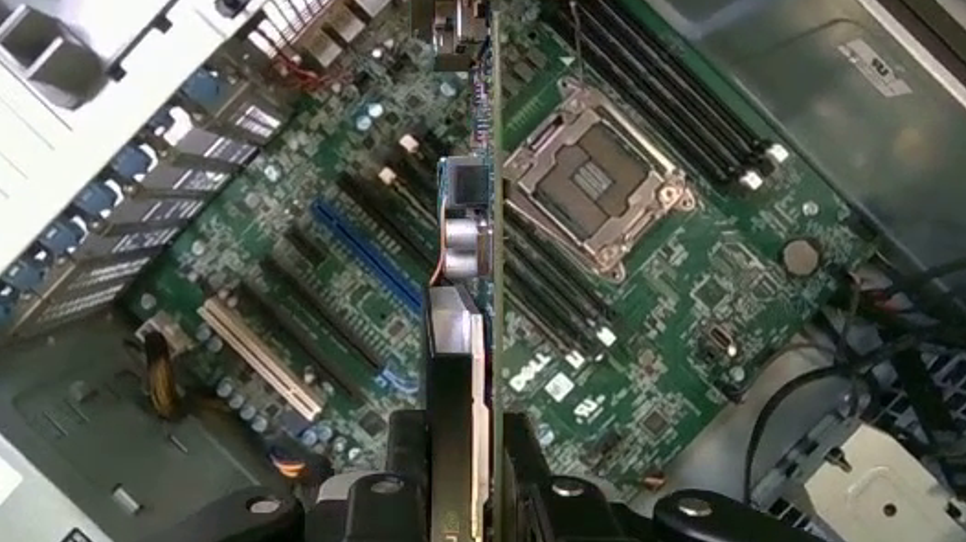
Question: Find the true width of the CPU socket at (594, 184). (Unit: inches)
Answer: around 3.2 inches

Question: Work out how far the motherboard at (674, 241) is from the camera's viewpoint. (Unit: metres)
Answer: around 0.401 metres

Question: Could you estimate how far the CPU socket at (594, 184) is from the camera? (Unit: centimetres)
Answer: around 39.9 centimetres

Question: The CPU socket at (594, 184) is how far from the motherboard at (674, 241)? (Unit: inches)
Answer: around 2.2 inches

